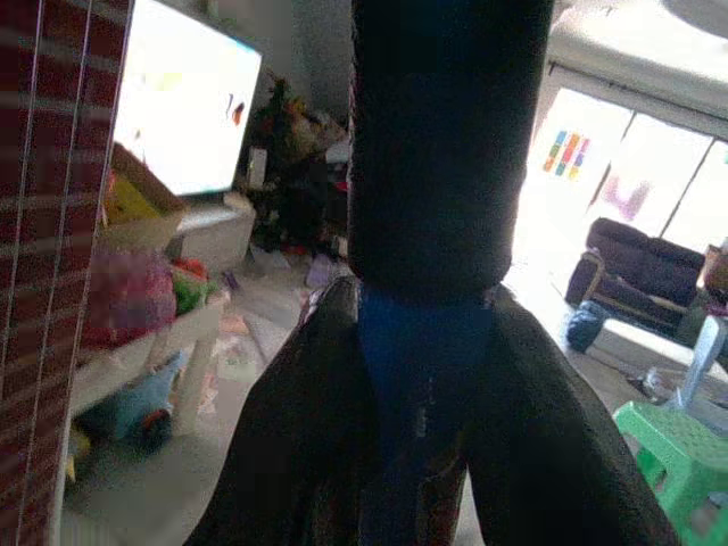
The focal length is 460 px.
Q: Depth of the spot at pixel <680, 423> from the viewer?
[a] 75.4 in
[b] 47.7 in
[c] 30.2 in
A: b
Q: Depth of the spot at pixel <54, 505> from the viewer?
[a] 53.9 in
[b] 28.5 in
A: b
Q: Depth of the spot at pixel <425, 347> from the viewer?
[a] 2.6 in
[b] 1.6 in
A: a
